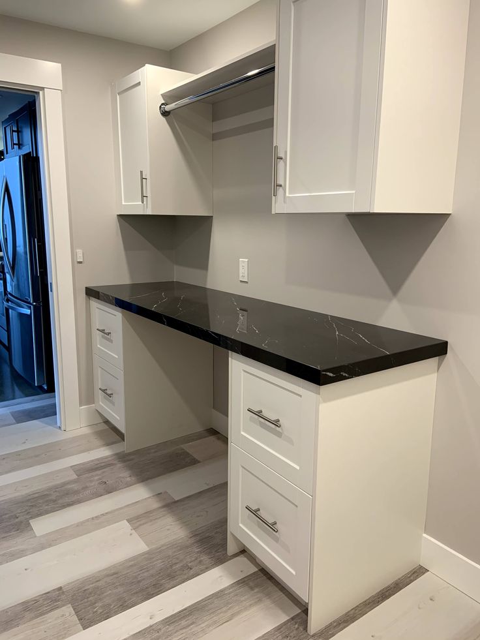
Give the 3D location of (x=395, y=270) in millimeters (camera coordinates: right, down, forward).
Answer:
(587, -187, 1854)

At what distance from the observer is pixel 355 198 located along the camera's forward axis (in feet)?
5.07

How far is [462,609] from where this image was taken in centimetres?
169

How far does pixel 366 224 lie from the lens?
1.94 meters

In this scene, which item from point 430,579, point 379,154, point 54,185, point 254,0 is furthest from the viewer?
point 54,185

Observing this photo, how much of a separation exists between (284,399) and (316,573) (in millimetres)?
545

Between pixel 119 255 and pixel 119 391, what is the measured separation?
881mm

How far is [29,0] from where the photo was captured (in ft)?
7.70

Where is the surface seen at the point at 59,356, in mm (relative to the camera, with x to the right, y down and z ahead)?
(-1105, 224, 3010)

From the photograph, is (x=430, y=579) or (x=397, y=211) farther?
(x=430, y=579)

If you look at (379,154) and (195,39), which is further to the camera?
(195,39)

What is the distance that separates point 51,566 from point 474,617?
5.03ft

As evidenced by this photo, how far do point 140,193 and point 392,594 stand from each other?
2.23 m

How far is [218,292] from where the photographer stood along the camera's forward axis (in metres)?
2.81

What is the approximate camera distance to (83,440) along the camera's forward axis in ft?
9.67

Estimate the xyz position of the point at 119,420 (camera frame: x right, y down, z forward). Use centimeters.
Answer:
(-70, 58, 283)

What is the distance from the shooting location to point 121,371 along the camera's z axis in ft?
8.95

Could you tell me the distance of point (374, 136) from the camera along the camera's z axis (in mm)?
1460

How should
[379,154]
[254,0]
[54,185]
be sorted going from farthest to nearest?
1. [54,185]
2. [254,0]
3. [379,154]

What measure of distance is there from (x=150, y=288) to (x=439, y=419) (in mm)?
1830

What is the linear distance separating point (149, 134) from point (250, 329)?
53.5 inches

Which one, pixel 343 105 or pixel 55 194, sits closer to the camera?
pixel 343 105

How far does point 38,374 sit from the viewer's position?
12.2 feet
